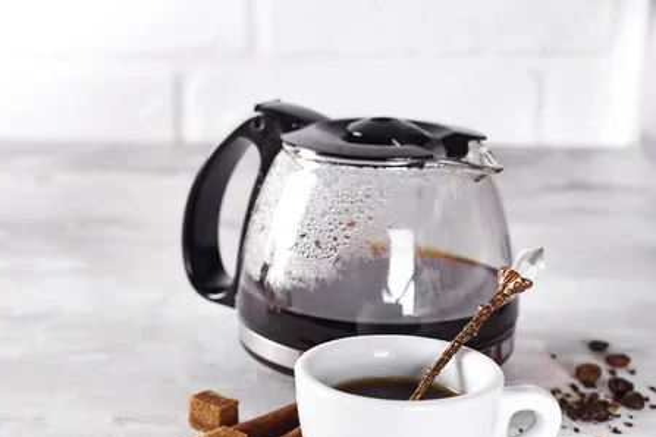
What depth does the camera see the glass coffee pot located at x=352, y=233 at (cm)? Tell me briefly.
88 centimetres.
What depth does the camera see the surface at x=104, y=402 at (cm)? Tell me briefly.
88 centimetres.
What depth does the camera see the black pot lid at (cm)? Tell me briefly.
85 centimetres.
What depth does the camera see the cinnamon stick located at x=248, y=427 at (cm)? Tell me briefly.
82 centimetres.
